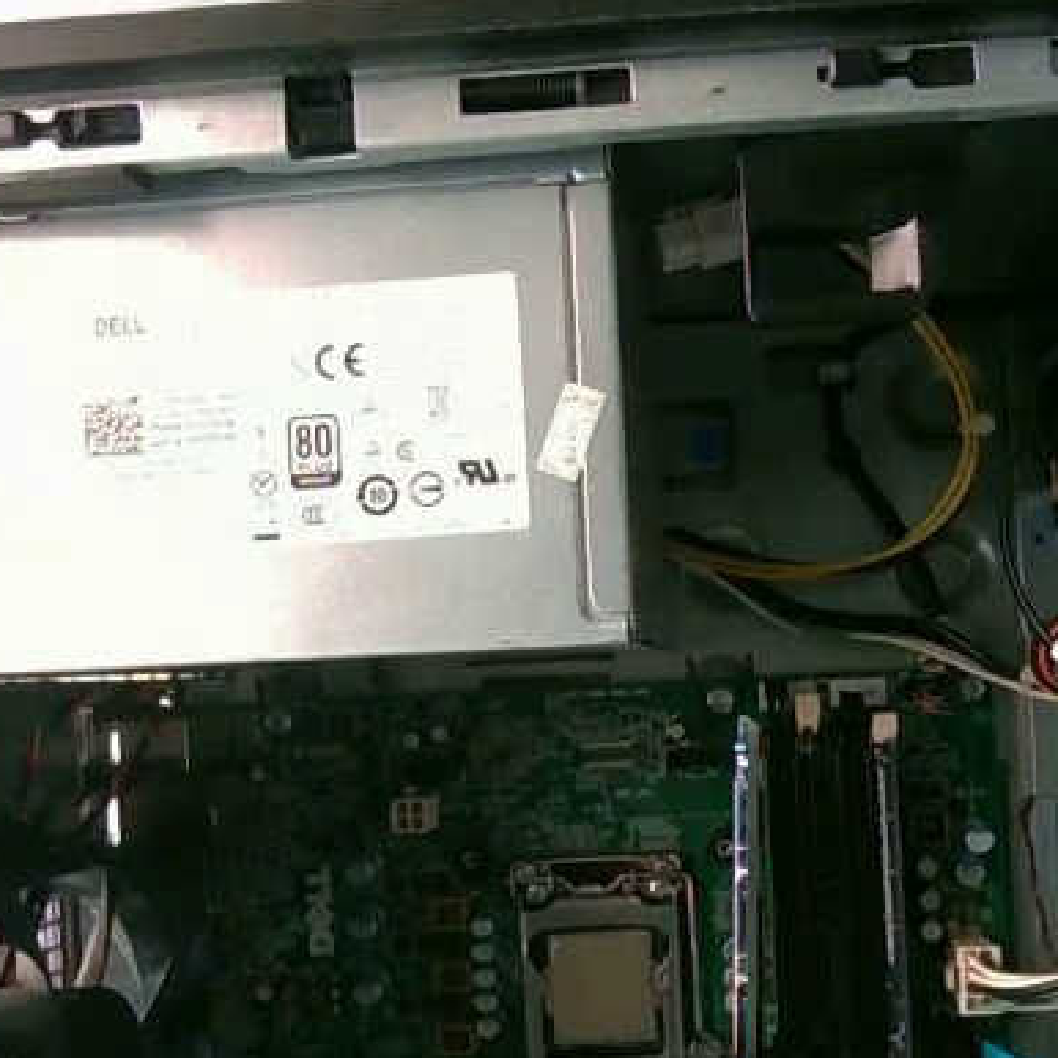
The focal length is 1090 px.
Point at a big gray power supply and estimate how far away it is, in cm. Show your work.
Location: (297, 417)
Edge pixels: (227, 182), (252, 658)
Span in the image = sqrt((252 - 227)^2 + (658 - 182)^2) = 477 px
True span: about 7.9 cm
Distance = focal length * true span / span in the image = 1090 * 7.9 / 477 = 18.1 cm
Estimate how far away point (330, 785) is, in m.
0.322
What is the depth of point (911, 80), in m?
0.166
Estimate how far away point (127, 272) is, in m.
0.180
